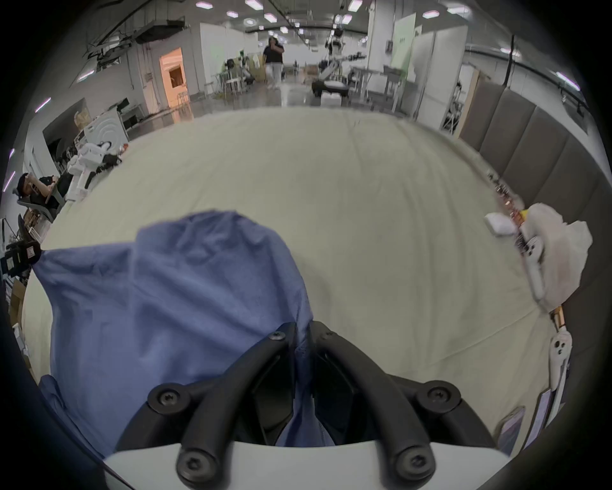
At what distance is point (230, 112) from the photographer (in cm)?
54.4

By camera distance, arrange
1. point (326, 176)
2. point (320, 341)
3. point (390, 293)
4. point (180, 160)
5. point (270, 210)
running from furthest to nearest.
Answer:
1. point (180, 160)
2. point (326, 176)
3. point (270, 210)
4. point (390, 293)
5. point (320, 341)

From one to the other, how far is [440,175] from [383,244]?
0.266m

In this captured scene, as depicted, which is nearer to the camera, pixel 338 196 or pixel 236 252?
pixel 236 252

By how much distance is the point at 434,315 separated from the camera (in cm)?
14.6

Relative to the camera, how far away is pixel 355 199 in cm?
23.5

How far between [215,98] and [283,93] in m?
2.051

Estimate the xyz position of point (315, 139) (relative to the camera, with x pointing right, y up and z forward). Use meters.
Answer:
(0.020, 0.228, 0.350)

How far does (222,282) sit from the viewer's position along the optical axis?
15.0 centimetres

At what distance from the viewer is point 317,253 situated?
0.610 feet

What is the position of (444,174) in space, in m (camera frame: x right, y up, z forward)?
(0.299, 0.154, 0.299)

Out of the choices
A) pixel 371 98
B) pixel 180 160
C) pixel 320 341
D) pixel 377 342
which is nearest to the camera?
pixel 320 341

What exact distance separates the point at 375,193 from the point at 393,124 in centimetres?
45.1

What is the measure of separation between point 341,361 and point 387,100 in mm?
4827

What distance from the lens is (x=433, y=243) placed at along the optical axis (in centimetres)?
19.6

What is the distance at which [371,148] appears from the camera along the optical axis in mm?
337

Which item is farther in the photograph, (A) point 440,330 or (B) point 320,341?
(A) point 440,330

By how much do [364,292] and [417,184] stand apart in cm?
23.2

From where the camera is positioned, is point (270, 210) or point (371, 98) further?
point (371, 98)

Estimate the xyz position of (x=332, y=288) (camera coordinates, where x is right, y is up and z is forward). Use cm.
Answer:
(2.5, -4.0, 16.5)

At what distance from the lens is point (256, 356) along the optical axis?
0.067 meters

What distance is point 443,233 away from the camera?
207 mm

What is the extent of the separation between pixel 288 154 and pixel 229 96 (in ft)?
17.220
